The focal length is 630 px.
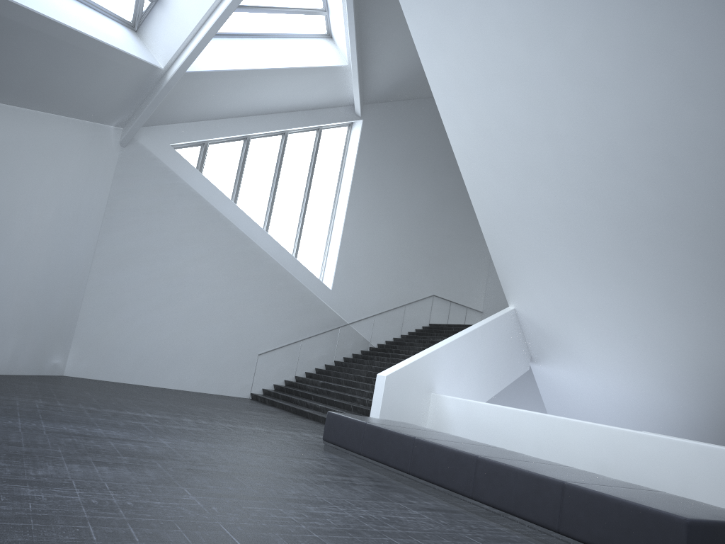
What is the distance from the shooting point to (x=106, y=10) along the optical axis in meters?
12.4

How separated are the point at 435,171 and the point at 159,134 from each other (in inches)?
444

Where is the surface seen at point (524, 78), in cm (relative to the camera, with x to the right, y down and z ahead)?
(282, -336, 1088)

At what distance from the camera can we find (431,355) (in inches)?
535

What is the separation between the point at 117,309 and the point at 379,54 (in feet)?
33.6

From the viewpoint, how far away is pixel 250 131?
17890mm

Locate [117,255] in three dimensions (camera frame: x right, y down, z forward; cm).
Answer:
(-593, -40, 1517)

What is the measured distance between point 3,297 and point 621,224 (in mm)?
11386

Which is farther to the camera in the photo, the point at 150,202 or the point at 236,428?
the point at 150,202

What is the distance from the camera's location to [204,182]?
55.3 ft

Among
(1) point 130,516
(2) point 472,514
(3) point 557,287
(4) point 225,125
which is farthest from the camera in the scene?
(4) point 225,125

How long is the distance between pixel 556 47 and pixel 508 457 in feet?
21.1

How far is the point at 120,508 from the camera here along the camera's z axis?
4.26 metres

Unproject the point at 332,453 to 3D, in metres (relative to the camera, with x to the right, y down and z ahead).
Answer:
(-0.44, 2.63, 9.10)

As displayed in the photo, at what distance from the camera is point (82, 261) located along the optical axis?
14.3 m

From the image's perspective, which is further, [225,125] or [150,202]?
[225,125]

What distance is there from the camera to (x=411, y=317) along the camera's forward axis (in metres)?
23.0

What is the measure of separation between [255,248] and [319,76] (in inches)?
206

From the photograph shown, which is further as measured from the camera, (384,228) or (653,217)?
(384,228)

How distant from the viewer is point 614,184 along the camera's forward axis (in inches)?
424

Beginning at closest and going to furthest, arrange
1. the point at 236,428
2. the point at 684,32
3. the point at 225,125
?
the point at 684,32
the point at 236,428
the point at 225,125

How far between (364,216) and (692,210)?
12614 millimetres

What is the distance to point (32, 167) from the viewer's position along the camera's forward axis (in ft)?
38.8
